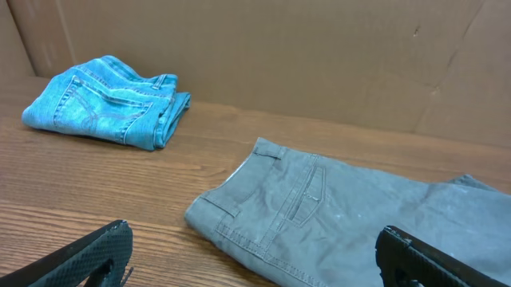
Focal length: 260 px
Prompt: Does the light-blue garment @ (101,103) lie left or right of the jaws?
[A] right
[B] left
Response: B

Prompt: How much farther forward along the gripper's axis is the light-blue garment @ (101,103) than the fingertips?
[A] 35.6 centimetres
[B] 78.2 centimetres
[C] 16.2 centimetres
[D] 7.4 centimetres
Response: A

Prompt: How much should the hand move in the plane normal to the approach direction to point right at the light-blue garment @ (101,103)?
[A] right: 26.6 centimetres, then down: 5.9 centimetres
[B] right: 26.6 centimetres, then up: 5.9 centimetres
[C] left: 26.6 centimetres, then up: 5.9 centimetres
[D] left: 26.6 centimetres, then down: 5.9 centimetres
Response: D

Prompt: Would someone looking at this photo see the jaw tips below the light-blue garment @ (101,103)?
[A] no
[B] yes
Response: B

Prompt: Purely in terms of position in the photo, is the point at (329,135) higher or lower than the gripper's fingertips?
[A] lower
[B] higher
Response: B

